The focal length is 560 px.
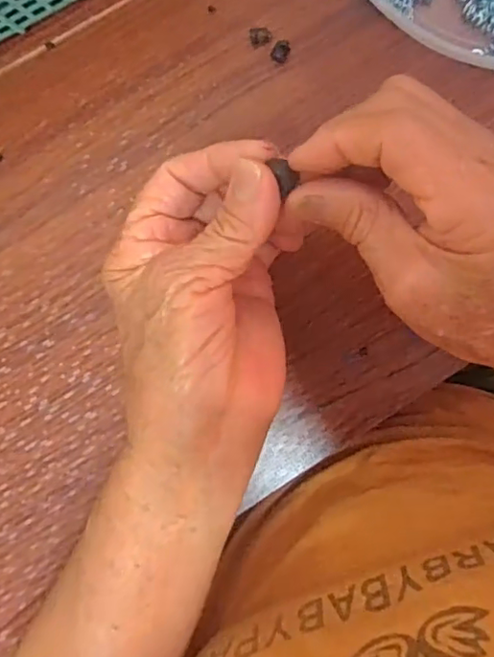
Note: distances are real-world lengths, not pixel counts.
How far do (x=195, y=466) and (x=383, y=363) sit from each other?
0.14 meters

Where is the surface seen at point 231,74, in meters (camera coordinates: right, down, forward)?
(-0.009, -0.151, 0.314)

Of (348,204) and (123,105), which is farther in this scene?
(123,105)

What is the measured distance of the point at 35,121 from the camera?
1.071 feet

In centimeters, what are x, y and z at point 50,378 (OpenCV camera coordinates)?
(-10.6, 2.4, 33.7)

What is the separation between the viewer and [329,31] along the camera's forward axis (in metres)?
0.30

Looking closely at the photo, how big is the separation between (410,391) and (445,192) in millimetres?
179

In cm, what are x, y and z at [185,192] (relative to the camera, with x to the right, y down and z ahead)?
(-2.4, -5.6, 22.4)

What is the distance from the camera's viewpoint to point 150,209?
221 mm

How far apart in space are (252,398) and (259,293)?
5.2 centimetres

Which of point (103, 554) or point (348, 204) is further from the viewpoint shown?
point (103, 554)

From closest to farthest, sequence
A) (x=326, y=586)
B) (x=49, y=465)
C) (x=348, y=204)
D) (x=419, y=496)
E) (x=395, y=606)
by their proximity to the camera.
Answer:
(x=348, y=204)
(x=395, y=606)
(x=326, y=586)
(x=419, y=496)
(x=49, y=465)

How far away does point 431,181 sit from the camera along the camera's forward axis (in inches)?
6.30

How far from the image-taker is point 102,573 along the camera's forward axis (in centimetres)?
24.1

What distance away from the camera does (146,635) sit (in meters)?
0.26

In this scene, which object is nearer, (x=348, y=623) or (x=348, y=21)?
(x=348, y=623)

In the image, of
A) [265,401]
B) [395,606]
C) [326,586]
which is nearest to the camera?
[265,401]

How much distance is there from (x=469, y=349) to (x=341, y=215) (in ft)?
0.22

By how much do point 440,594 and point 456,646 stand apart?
0.85 inches

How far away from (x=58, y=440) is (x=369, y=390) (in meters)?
0.17

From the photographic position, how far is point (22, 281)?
334mm

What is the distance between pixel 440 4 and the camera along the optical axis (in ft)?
0.96

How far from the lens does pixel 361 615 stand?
253 mm
